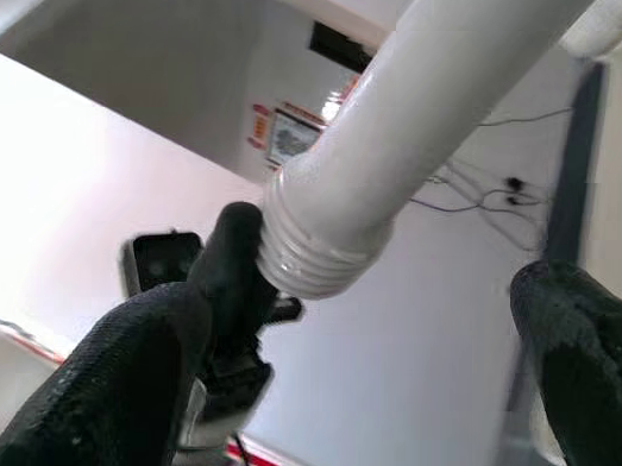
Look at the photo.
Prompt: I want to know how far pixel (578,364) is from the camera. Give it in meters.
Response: About 0.071 meters.

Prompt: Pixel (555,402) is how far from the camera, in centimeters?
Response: Estimated at 7.9 centimeters.

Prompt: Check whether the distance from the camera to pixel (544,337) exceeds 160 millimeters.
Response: Nope

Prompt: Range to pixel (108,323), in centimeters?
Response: It's about 7.6 centimeters away.

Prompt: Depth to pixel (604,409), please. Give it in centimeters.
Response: 6.5 centimeters.

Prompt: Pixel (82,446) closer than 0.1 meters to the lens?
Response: Yep

